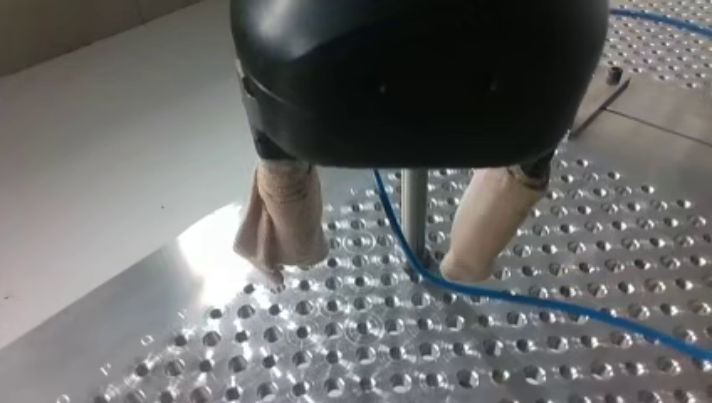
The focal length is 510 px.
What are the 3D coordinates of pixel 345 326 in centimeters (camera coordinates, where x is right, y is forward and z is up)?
(-0.8, 24.0, -5.1)

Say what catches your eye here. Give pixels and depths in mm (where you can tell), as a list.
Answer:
- thin metal post (413,209): 240 mm
- blue cable (536,303)

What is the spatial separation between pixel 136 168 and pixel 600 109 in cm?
141.9

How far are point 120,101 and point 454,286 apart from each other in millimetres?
1857

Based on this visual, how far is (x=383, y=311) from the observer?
0.804ft

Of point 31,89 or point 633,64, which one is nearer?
point 633,64

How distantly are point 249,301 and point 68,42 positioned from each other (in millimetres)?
2346

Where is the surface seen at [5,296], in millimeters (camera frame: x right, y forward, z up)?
(-814, 1167, -180)

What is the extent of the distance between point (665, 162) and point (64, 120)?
1882 millimetres

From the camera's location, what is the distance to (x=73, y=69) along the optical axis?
2.021 metres

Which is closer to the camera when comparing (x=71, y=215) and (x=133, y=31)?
(x=71, y=215)

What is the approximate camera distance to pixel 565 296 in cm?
24.6

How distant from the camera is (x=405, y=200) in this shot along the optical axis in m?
0.240

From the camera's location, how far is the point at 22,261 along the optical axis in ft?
4.099

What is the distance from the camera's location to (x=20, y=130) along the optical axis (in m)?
1.702

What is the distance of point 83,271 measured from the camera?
1217mm

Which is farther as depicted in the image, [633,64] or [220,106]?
[220,106]

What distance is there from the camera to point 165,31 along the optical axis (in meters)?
2.263
